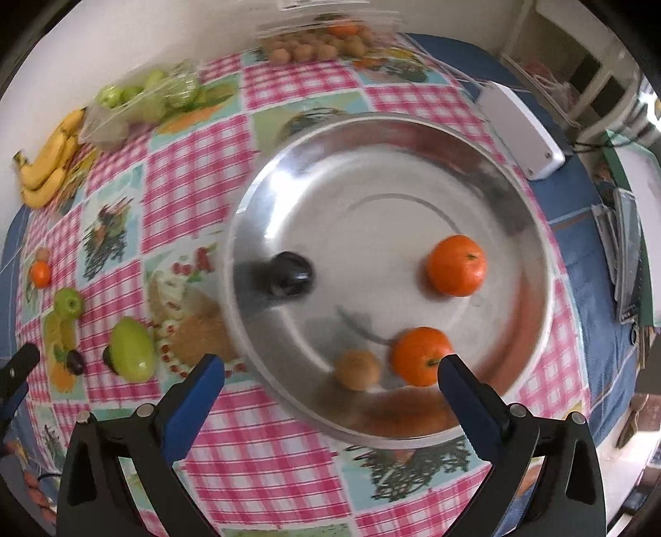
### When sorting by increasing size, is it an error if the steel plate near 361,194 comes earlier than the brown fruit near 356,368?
Yes.

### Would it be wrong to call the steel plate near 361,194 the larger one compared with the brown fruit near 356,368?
No.

